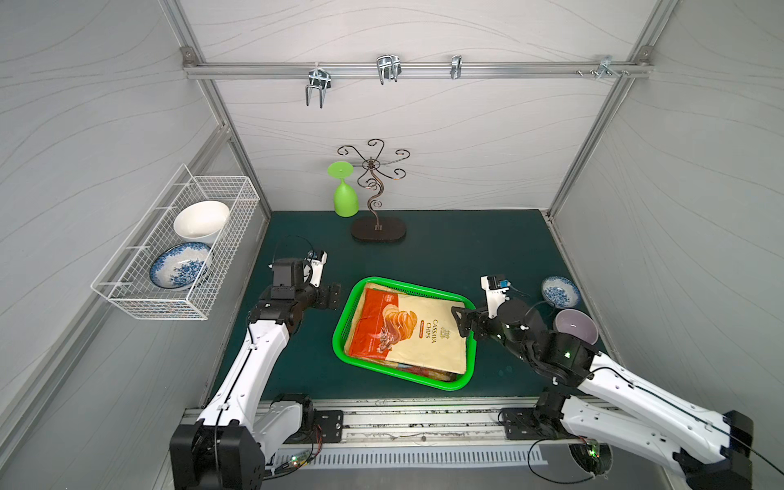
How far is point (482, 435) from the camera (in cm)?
74.5
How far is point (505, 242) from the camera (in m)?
1.159
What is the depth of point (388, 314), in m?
0.810
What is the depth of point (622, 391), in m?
0.475
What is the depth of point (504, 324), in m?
0.546
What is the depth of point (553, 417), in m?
0.648
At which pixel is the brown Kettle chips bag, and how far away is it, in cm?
(432, 374), 78.8 cm
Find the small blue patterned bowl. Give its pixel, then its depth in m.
(561, 292), 0.993 m
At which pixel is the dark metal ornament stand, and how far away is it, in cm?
(365, 229), 117.1 cm
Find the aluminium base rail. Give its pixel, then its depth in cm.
(425, 432), 74.2 cm
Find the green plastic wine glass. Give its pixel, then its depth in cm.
(346, 207), 98.8 cm
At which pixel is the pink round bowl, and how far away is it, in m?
(577, 324), 0.906 m
